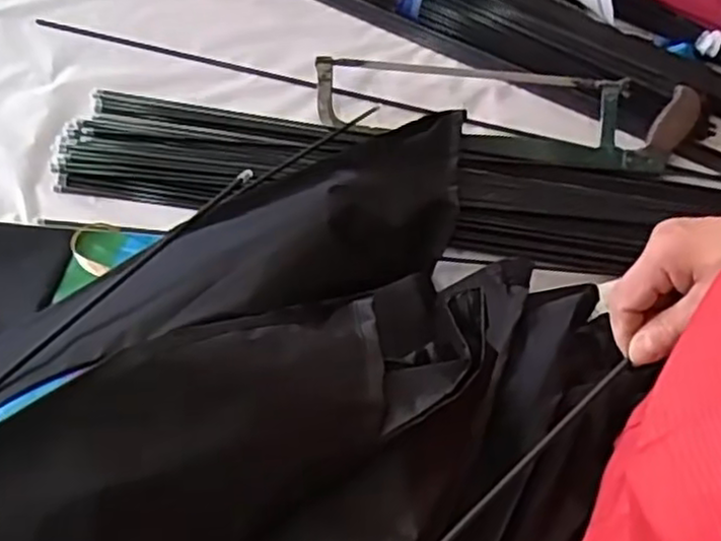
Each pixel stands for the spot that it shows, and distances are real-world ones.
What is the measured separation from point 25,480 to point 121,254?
262 mm

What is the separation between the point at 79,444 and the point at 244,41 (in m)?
0.65

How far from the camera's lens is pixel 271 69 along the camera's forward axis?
91.4 centimetres

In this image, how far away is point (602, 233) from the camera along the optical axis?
2.592ft

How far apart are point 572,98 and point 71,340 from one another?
26.17 inches

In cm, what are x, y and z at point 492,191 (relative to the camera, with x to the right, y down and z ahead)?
(15.0, -9.0, 82.1)

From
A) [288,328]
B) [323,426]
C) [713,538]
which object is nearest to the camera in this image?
[713,538]

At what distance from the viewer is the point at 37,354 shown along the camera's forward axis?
48.2 centimetres

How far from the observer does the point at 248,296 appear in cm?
52.6

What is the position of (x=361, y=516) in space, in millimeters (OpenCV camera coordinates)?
(1, 157, 462)

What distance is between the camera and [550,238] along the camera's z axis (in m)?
0.79

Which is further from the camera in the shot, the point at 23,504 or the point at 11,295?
the point at 11,295

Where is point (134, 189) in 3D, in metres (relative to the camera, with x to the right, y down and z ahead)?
(-0.253, -0.091, 0.807)

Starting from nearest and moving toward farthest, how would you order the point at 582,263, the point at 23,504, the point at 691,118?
the point at 23,504 < the point at 582,263 < the point at 691,118

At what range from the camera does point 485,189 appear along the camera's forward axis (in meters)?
0.82

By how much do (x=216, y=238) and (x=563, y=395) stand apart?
31.2 cm

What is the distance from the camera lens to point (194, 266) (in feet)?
1.82

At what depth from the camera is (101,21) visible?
3.115 ft

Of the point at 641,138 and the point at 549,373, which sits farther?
the point at 641,138

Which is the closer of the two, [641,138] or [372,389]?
[372,389]

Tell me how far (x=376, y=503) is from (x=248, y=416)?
0.10 m

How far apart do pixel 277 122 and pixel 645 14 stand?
54.1 cm

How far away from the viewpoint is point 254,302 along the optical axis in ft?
1.72
